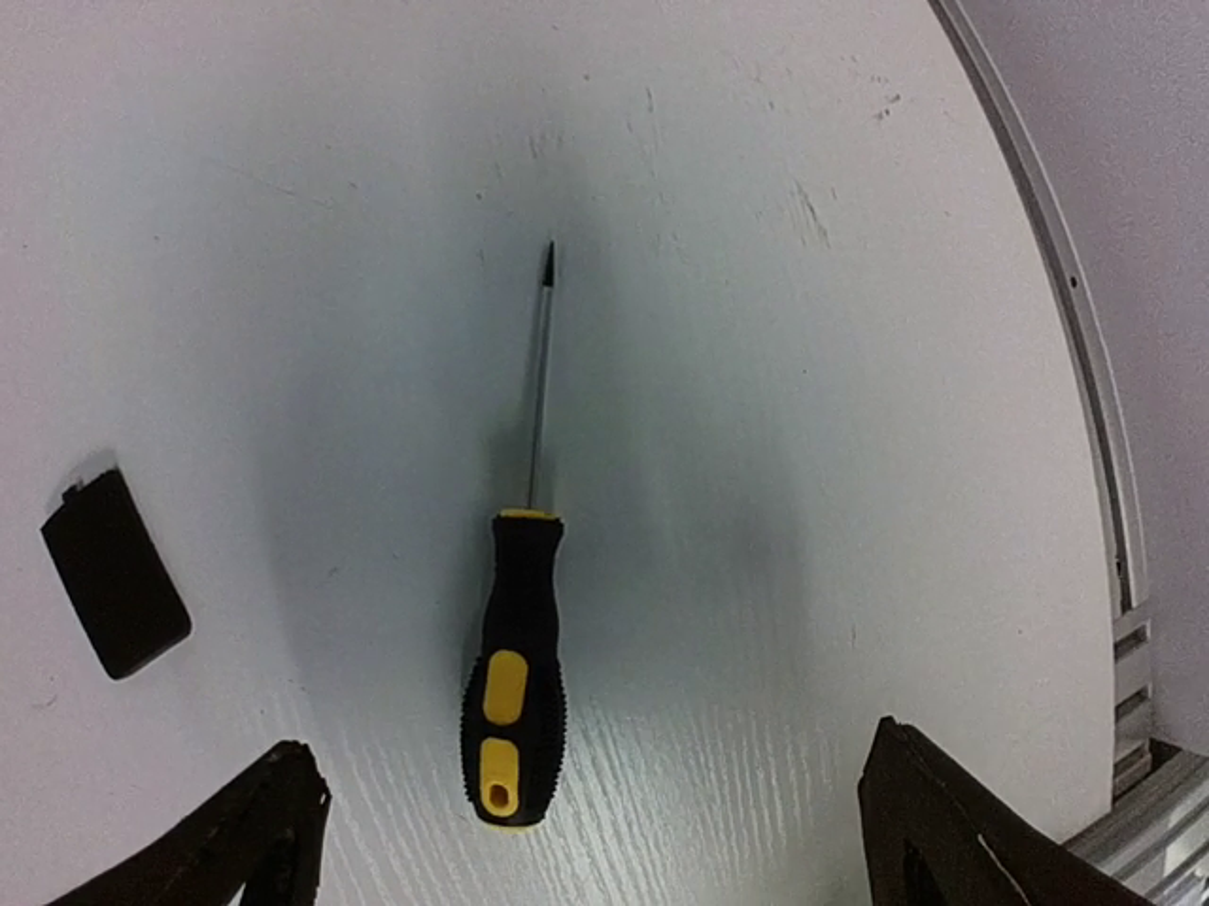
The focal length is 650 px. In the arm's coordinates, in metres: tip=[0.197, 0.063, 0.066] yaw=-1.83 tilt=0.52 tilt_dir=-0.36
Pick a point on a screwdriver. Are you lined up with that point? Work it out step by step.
Screwdriver: pixel (514, 703)
Going straight down, the gripper lands at: (571, 662)
Gap right in the image ~ -0.014 m
Gap up in the image ~ -0.004 m
Image right, in the arm's axes = (cos(yaw), sin(yaw)) = (cos(-1.83), sin(-1.83)) = (-0.256, -0.967)
Image up, in the arm's axes = (-sin(yaw), cos(yaw)) = (0.967, -0.256)
Move = gap right * image right + gap up * image up = -0.014 * (-0.256, -0.967) + (-0.004) * (0.967, -0.256) = (0.000, 0.015) m
New position = tip + move = (0.197, 0.063) + (0.000, 0.015) = (0.197, 0.078) m
Distance to move = sqrt(0.000**2 + 0.015**2) = 0.015 m
Lined up (within 0.02 m)? 0.015 < 0.02, so yes
